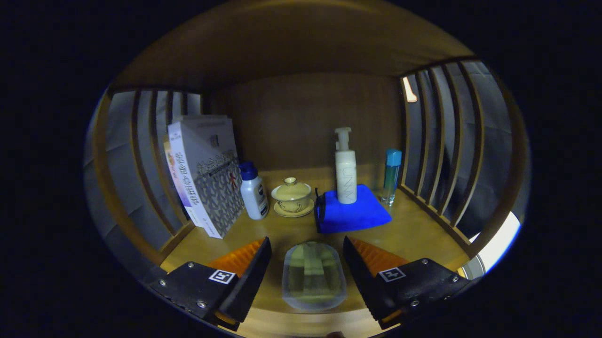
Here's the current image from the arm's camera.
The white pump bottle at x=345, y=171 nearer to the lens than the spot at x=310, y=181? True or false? True
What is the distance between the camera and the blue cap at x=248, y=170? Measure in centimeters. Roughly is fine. About 27 cm from the camera.
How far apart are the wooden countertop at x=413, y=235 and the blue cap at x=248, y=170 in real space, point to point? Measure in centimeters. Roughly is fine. It's about 33 cm.
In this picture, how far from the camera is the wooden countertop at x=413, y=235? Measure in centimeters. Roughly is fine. Around 20 cm.
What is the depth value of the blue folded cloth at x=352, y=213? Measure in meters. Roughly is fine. Close to 0.28 m.
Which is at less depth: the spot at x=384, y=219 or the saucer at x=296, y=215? The spot at x=384, y=219 is nearer.
